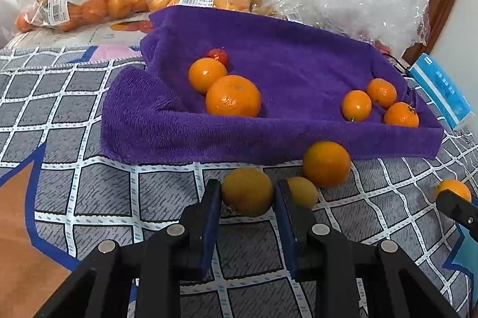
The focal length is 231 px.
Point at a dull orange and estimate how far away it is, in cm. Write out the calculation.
Position in the image: (247, 191)
Opposite edges: (247, 167), (247, 216)
Size in pixels = 216 - 167 = 49 px
Physical size ≈ 2.5 cm
Distance = focal length × physical size / size in pixels = 231 × 2.5 / 49 = 11.8 cm
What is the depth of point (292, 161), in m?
0.169
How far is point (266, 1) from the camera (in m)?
0.331
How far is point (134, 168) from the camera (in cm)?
13.3
